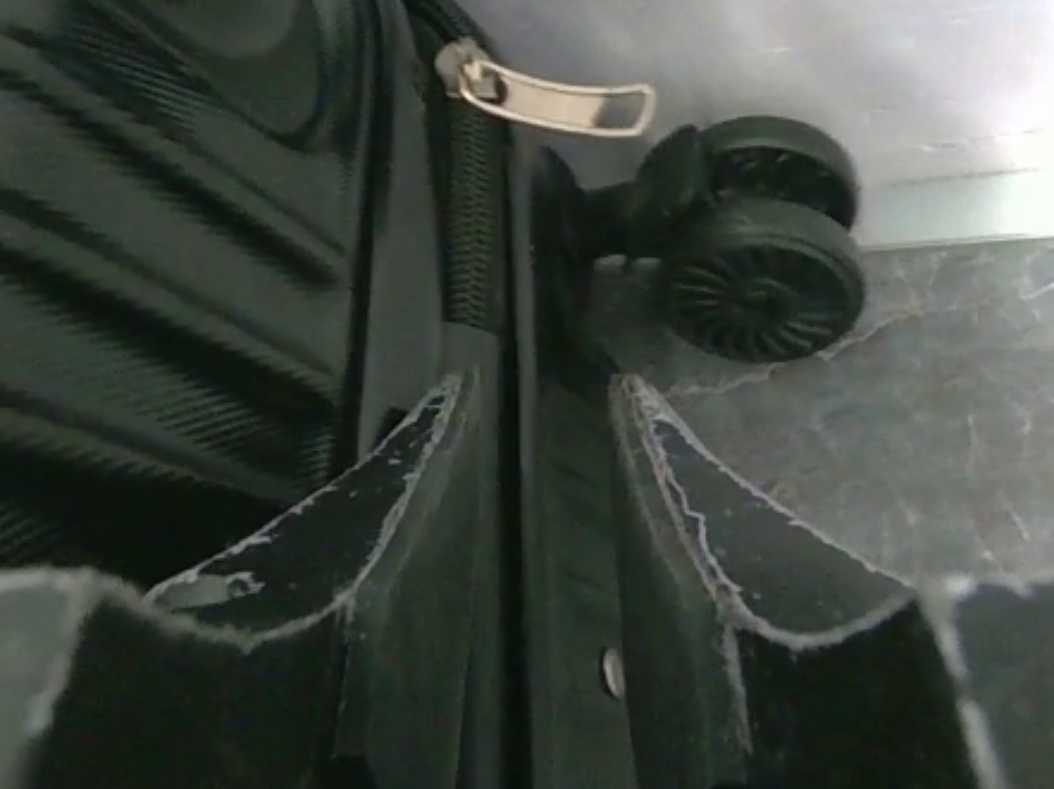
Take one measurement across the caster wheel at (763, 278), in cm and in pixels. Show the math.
Physical size ≈ 4.2 cm
Opposite edges: (763, 199), (763, 361)
Apparent size = 361 − 199 = 162 px
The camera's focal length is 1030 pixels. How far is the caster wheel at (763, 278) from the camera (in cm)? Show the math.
Distance = focal length × physical size ÷ apparent size = 1030 × 4.2 ÷ 162 = 26.7 cm
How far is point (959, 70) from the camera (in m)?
0.248
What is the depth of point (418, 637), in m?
0.088
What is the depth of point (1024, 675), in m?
0.032
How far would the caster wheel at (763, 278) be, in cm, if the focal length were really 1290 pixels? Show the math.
Distance = focal length × physical size ÷ apparent size = 1290 × 4.2 ÷ 162 = 33.4 cm
